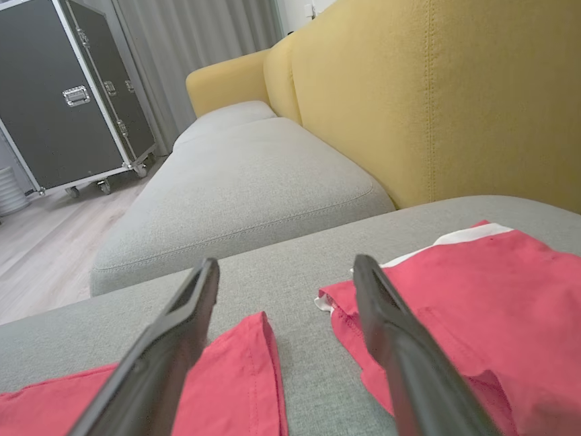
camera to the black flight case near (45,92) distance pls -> about 217.6 centimeters
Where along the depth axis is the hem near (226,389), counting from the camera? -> about 19.8 centimeters
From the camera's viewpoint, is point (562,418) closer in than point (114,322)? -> yes
